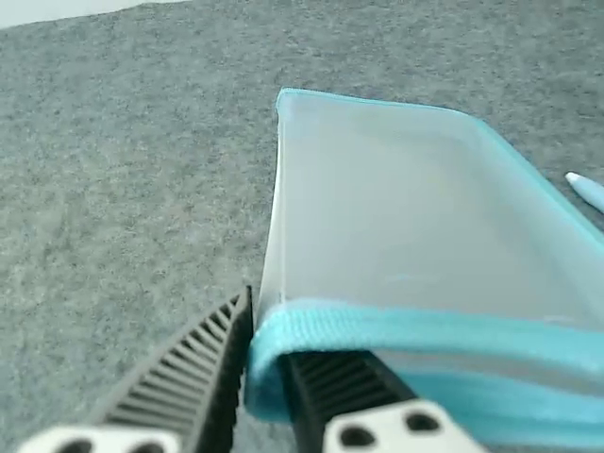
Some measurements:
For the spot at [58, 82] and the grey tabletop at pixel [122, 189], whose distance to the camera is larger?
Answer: the spot at [58, 82]
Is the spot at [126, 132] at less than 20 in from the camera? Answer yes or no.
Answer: yes
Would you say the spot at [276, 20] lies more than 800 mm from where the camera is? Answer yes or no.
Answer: no
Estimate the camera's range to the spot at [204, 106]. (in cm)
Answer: 28.4 cm
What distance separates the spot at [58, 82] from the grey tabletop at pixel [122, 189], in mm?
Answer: 119 mm
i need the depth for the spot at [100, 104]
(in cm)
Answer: 29.4 cm
